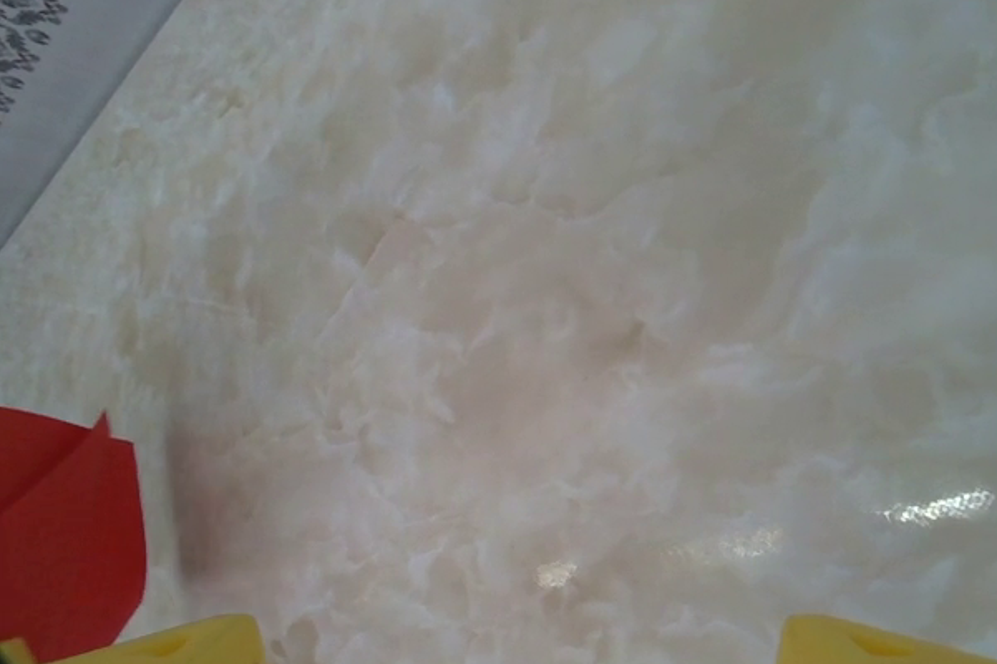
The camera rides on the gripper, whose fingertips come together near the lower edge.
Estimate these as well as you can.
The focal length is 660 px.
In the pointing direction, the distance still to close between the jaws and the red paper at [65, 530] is 17.9 centimetres.
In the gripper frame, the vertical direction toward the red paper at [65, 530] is down.
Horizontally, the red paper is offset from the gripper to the left.
